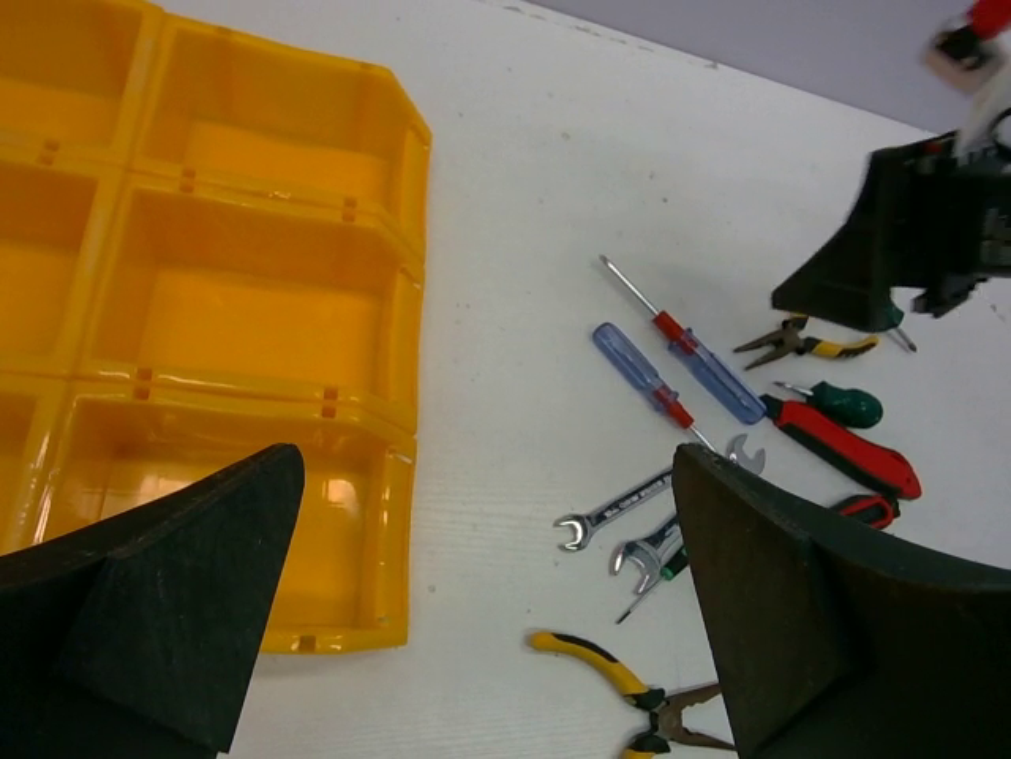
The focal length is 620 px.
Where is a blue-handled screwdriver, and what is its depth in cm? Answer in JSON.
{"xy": [616, 347], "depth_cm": 47.2}
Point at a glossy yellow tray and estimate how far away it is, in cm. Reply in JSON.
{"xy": [212, 188], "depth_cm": 33.5}
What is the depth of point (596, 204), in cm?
53.3
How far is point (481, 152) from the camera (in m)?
0.510
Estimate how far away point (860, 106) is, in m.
0.734
